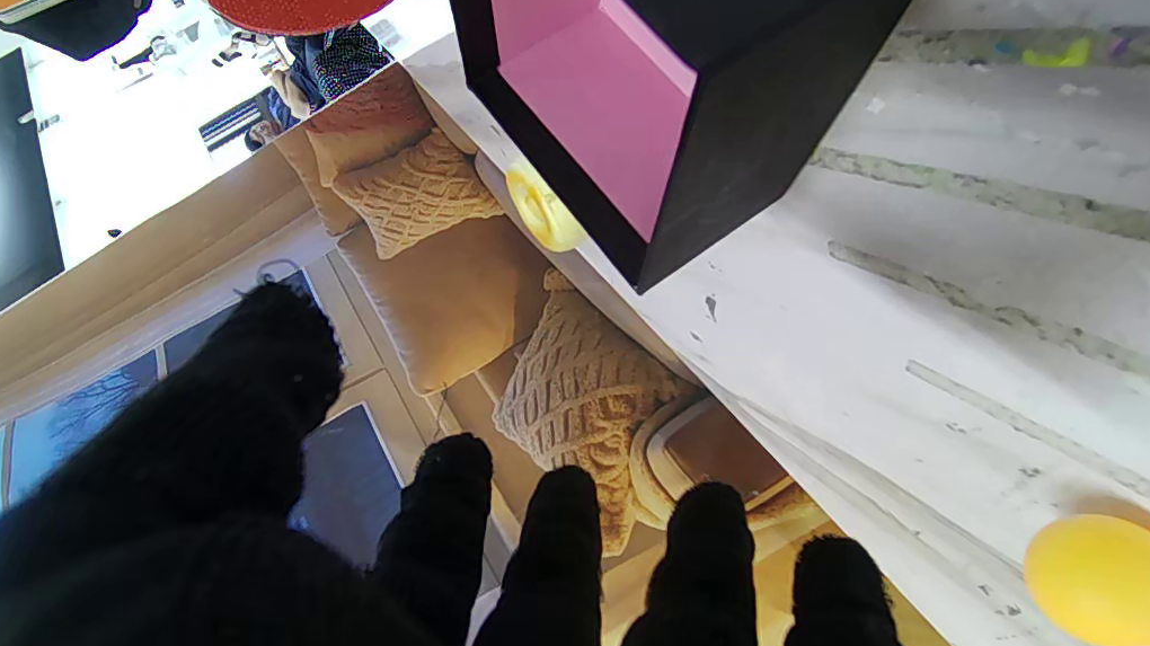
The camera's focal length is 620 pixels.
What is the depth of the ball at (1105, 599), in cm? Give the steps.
Real size ~ 4.1 cm
Edges: (1094, 645), (1125, 518)
Size in pixels = sqrt((1125 - 1094)**2 + (645 - 518)**2) = 131 px
Depth = focal length * real size / size in pixels = 620 * 4.1 / 131 = 19.4 cm
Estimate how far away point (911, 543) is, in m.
0.34
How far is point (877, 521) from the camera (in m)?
0.35
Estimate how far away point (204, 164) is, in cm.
399.1
